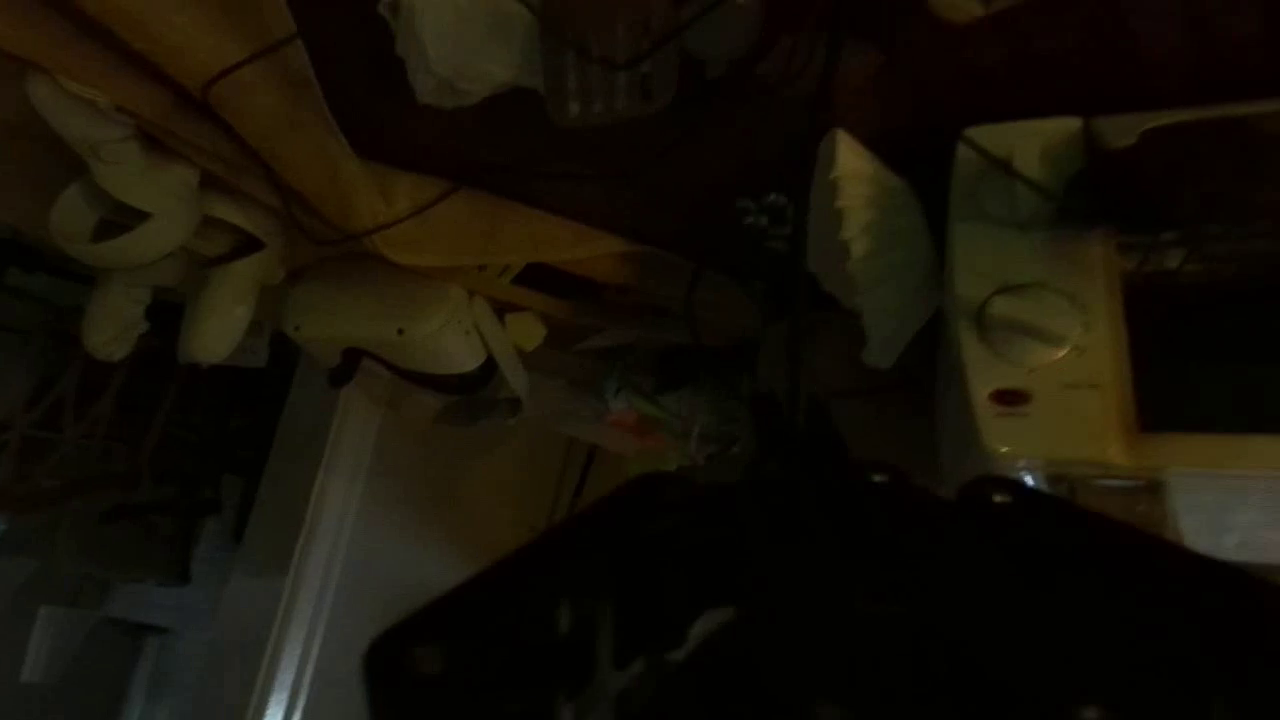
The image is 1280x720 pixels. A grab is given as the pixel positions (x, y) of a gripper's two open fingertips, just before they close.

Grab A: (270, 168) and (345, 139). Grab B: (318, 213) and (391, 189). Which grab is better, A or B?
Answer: B

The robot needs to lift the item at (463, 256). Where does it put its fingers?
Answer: [[310, 211], [413, 199]]

